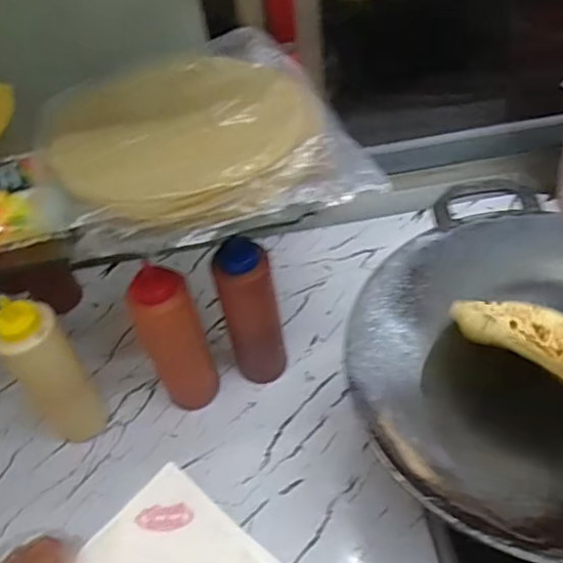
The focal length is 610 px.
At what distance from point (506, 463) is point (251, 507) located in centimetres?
25.3

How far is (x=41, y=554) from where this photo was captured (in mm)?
504

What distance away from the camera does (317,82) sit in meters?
0.726

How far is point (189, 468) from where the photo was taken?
2.056 ft

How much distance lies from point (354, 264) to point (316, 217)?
0.101 meters

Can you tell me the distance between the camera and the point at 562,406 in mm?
497

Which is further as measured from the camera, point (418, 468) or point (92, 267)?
point (92, 267)

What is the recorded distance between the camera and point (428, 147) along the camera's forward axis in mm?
878

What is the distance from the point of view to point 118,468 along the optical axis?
649 millimetres

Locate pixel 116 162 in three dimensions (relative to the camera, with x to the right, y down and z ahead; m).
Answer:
(-0.130, -0.094, 0.480)

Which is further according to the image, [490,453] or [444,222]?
[444,222]

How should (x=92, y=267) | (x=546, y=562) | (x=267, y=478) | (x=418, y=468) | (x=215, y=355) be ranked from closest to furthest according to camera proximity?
(x=546, y=562) → (x=418, y=468) → (x=267, y=478) → (x=215, y=355) → (x=92, y=267)

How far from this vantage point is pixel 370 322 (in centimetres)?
55.9

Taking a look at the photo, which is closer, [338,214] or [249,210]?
[249,210]

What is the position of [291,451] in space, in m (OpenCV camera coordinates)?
(0.010, 0.177, 0.631)

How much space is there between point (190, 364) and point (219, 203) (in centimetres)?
23.7

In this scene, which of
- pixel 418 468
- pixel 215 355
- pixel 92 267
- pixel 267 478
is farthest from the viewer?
pixel 92 267

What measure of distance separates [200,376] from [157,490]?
0.409 ft

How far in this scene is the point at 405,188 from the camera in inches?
33.33

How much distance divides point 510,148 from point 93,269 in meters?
0.609

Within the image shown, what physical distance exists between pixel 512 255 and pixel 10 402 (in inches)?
23.36

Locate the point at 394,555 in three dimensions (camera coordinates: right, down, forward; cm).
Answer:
(10.3, 24.9, 55.4)

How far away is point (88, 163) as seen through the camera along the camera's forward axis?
479mm
